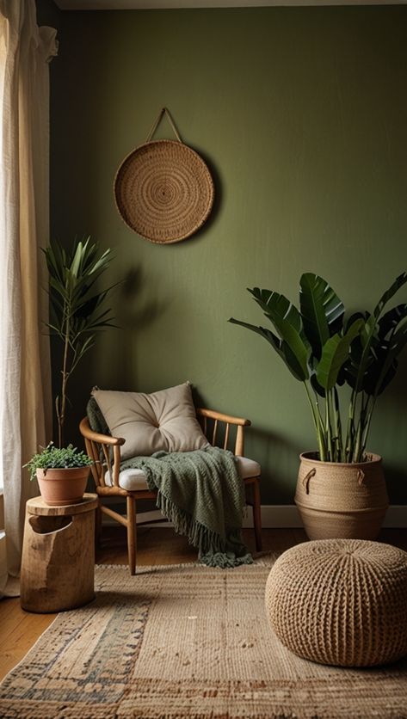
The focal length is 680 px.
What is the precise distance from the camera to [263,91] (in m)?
3.91

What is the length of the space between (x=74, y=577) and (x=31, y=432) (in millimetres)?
821

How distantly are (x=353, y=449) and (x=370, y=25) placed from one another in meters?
2.41

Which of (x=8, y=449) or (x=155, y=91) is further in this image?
(x=155, y=91)

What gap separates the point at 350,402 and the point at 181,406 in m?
0.94

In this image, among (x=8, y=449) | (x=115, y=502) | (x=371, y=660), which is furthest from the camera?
(x=115, y=502)

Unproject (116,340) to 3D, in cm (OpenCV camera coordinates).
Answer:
(-50, -11, 392)

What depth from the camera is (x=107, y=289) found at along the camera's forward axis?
147 inches

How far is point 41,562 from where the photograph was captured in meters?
2.59

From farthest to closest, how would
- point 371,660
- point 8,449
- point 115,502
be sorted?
point 115,502, point 8,449, point 371,660

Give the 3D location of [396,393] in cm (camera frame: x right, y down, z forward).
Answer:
(110, 19, 387)

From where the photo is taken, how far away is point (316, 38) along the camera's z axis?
390cm

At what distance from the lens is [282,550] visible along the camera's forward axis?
11.1 ft

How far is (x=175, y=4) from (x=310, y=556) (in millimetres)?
3168

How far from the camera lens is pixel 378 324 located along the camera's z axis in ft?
11.6

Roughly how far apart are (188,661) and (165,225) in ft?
8.05

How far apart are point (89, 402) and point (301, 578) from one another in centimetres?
181

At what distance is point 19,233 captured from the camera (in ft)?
10.2

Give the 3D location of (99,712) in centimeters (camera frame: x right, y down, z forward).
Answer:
(-29, 97, 187)

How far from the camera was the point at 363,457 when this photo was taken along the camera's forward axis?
3535mm

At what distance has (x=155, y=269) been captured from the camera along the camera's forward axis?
393 cm

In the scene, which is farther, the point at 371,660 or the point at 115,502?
the point at 115,502

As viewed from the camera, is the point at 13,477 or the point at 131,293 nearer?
the point at 13,477
